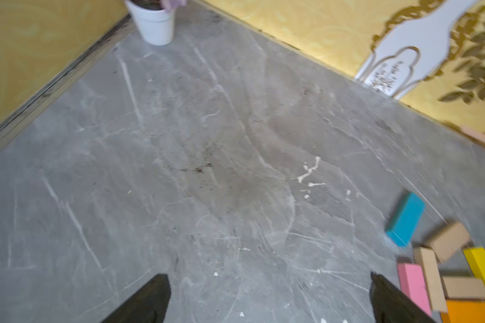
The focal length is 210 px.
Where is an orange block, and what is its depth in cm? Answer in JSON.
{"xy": [470, 314], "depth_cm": 28.6}
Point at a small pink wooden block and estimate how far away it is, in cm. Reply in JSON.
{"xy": [410, 271], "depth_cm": 28.9}
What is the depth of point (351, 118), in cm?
40.2
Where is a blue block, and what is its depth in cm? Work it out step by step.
Pixel: (400, 229)
Edge pixels: (395, 213), (416, 225)
Size in the image = sqrt((416 - 395)^2 + (225 - 213)^2) = 24 px
True size ≈ 3.6 cm
Distance = focal length * true size / size in the image = 210 * 3.6 / 24 = 31.5 cm
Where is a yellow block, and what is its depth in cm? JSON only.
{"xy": [480, 264], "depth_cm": 32.5}
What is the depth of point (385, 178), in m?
0.364
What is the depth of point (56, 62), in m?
0.318
